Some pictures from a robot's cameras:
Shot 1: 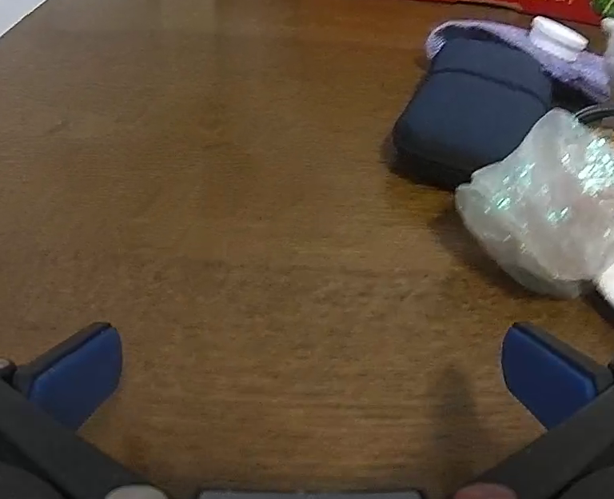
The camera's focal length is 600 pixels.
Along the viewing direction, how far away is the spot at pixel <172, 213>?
242 millimetres
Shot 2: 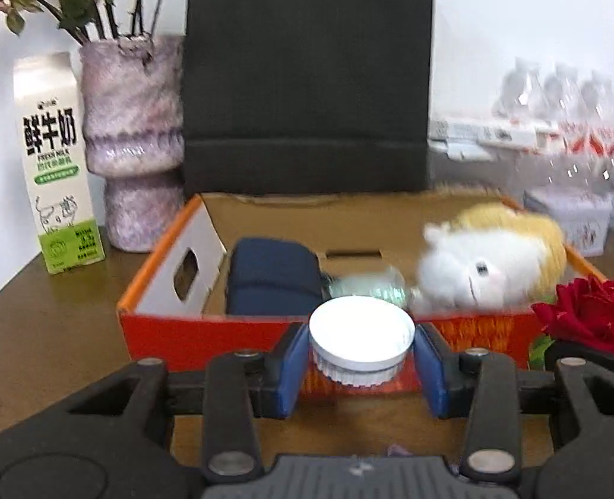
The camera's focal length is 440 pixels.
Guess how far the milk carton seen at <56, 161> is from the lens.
409 millimetres
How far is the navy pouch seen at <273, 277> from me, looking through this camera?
326 millimetres
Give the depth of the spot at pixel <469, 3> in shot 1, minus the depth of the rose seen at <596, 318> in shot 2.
341 millimetres
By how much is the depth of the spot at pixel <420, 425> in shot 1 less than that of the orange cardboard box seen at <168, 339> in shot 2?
79 millimetres
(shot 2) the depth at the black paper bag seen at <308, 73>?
414 millimetres
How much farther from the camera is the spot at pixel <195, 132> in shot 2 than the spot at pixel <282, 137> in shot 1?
146 millimetres
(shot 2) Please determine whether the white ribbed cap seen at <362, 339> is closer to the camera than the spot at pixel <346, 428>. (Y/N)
Y
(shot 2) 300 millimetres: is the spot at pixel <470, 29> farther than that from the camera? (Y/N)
Y
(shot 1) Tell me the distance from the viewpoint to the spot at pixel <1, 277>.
206 millimetres
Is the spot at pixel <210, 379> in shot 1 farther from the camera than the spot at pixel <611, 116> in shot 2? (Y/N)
N
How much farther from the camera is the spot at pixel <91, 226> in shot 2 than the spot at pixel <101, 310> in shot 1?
259 millimetres
